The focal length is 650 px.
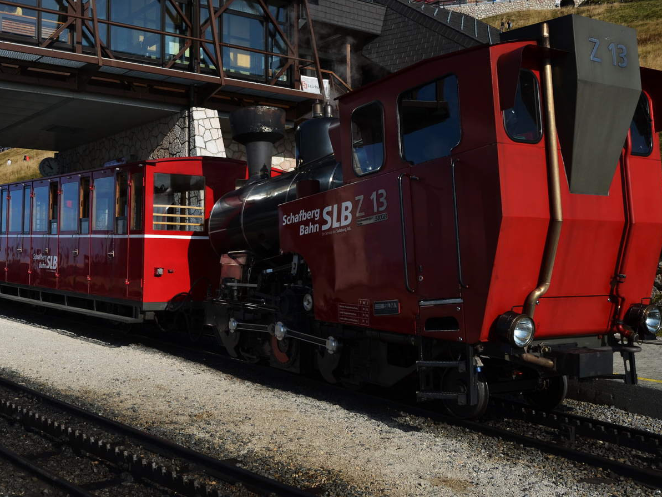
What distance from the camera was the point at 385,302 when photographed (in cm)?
597

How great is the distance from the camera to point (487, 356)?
5292 mm

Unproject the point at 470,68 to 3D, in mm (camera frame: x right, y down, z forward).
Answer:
(1094, -1417, 5107)

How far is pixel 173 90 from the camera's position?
1528cm

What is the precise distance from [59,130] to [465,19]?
1402 centimetres

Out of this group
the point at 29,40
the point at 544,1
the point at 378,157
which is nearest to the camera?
the point at 378,157

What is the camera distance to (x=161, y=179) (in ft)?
32.8

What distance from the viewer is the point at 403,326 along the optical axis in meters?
5.78

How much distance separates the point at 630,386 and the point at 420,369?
8.02ft

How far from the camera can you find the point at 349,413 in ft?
21.3

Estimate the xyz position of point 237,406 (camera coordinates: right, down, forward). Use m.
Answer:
(-0.98, 1.63, 6.69)

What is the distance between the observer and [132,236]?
10.1 meters

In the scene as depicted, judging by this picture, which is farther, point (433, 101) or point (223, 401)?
point (223, 401)

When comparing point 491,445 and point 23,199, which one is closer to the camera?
point 491,445

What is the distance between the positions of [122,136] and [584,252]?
50.0 feet

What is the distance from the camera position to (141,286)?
984 cm

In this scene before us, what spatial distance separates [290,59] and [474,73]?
39.8 ft

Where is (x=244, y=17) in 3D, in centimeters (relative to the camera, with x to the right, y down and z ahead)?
(-227, -605, 1669)

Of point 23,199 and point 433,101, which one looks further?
point 23,199

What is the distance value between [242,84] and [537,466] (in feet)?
39.7

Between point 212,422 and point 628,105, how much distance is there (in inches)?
180

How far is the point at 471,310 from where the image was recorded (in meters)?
5.13

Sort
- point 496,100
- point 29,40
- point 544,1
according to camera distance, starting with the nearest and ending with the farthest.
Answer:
point 496,100 < point 29,40 < point 544,1
